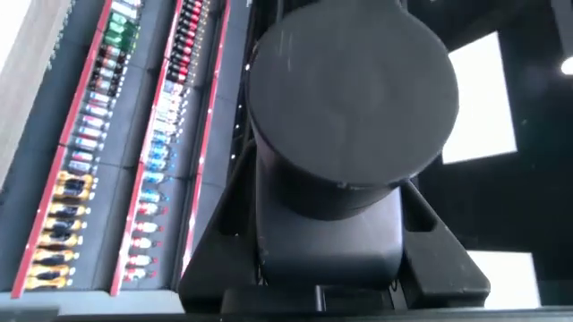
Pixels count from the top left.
Query: depth from camera for the point at column 1, row 68
Measure in m. Return JSON.
Result: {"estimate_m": 0.302}
